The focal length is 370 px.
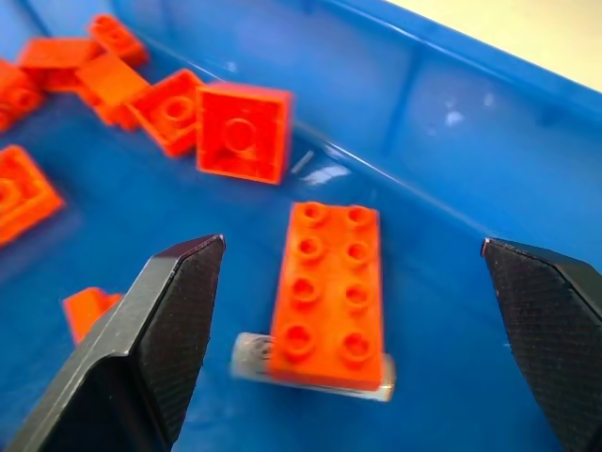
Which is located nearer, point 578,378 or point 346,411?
point 578,378

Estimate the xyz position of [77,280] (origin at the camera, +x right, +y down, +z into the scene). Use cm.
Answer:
(-8.4, 2.1, 14.1)

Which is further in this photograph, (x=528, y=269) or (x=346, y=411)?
(x=346, y=411)

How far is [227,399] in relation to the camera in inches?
4.69

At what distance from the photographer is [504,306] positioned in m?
0.09

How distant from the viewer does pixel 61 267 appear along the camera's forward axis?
5.64 inches

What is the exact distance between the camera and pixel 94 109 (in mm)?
175

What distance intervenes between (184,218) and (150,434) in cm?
10.0

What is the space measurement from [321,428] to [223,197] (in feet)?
0.31

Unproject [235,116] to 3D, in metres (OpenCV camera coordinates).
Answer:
(-0.024, -0.043, 0.144)

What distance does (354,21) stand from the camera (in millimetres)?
128

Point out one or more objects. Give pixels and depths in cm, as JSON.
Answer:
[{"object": "orange eight-stud block", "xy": [324, 293], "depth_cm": 12.0}]

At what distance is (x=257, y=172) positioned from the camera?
0.15 metres

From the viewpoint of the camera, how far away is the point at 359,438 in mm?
114

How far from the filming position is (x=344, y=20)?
130 millimetres

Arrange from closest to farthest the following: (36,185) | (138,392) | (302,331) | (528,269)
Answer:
(138,392)
(528,269)
(302,331)
(36,185)

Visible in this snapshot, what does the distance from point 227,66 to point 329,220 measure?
9.8cm

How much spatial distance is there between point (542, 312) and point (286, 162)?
0.11 m
